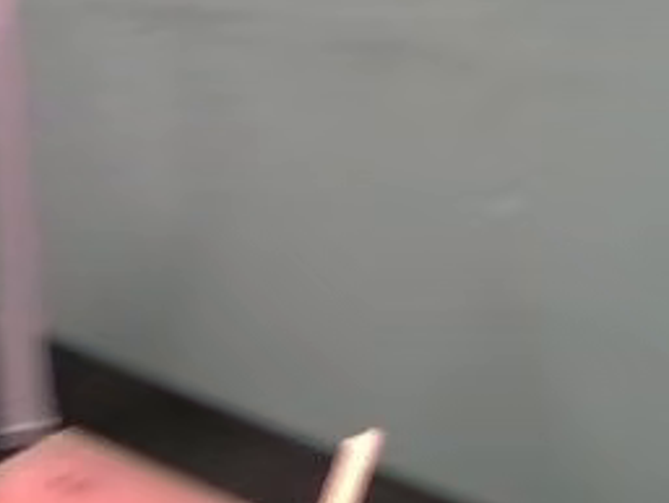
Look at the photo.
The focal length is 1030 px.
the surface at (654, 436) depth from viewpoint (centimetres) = 76.5
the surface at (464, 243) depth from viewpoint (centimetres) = 80.1
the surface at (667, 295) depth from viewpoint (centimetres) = 72.9
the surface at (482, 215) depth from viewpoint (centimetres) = 78.6
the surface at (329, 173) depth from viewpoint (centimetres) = 85.1
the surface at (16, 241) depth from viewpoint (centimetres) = 52.8
